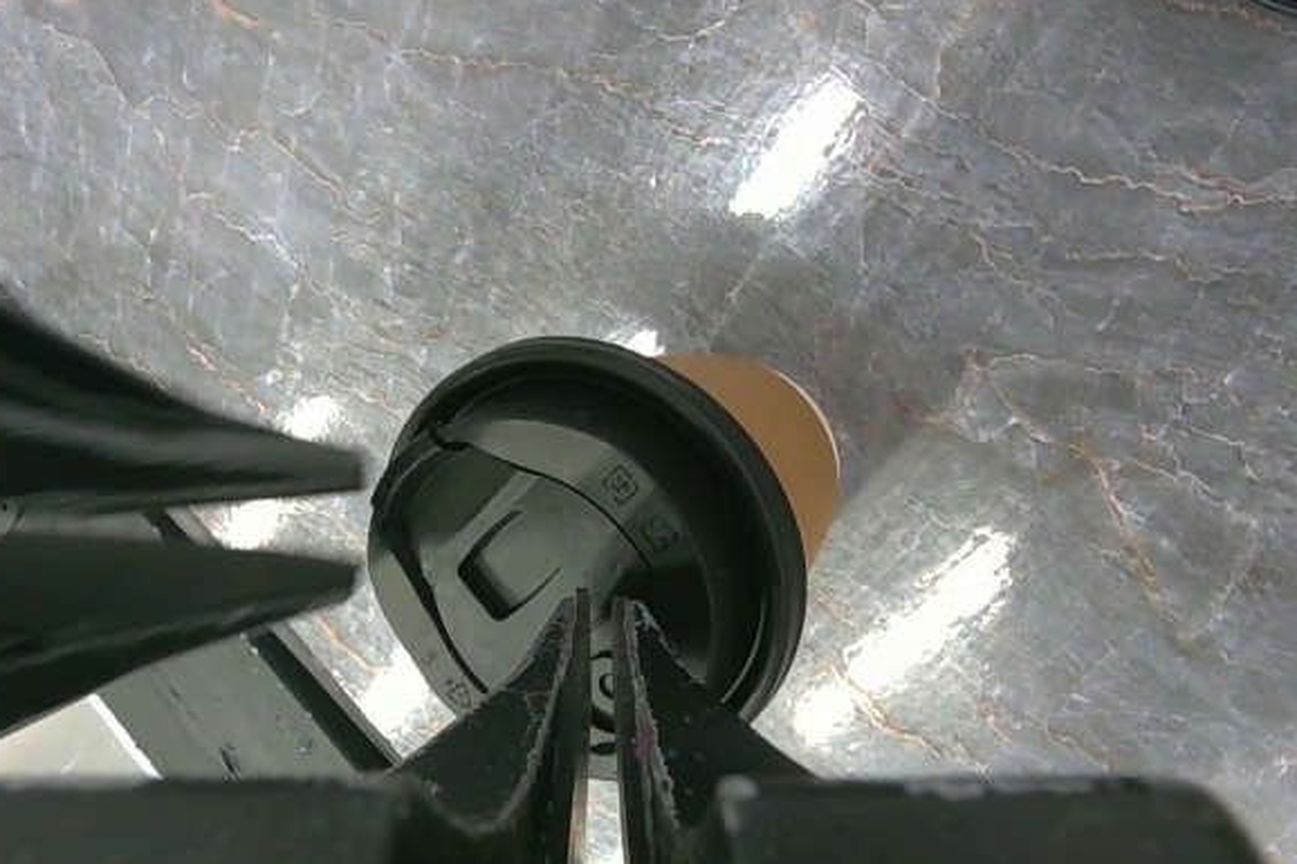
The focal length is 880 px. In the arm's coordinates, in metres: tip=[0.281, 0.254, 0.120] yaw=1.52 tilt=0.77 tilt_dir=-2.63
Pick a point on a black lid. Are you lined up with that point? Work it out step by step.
Black lid: at (564, 467)
Where the gripper would land, going straight down: (601, 620)
Offset right in the image ≈ -0.008 m
Offset up in the image ≈ 0.025 m
Image right, in the arm's axes = (cos(yaw), sin(yaw)) = (cos(1.52), sin(1.52)) = (0.051, 0.999)
Image up, in the arm's axes = (-sin(yaw), cos(yaw)) = (-0.999, 0.051)
Move = offset right * image right + offset up * image up = -0.008 * (0.051, 0.999) + 0.025 * (-0.999, 0.051) = (-0.025, -0.007) m
Goal = tip + move = (0.281, 0.254) + (-0.025, -0.007) = (0.256, 0.247) m
Length of the move = sqrt((-0.025)^2 + (-0.007)^2) = 0.026 m
Lined up (within 0.02 m)? 0.026 >= 0.02, so no
